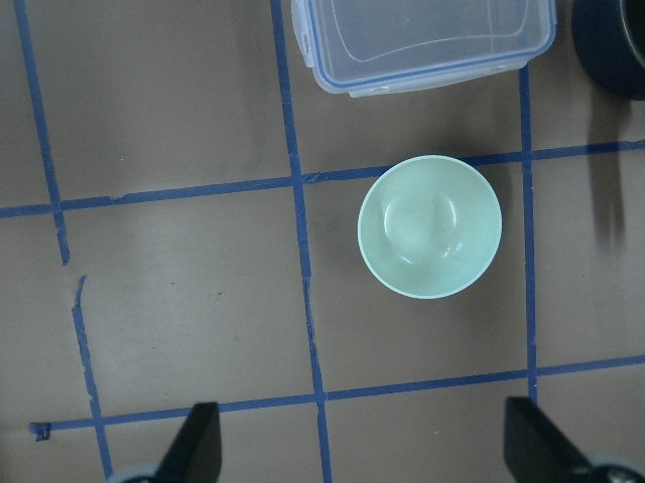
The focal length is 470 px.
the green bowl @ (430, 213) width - 13 cm.
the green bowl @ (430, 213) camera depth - 49 cm.
